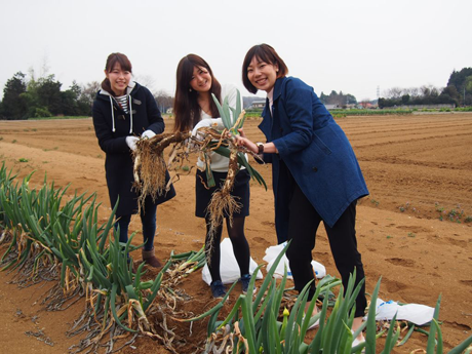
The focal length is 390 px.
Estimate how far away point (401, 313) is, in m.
2.172
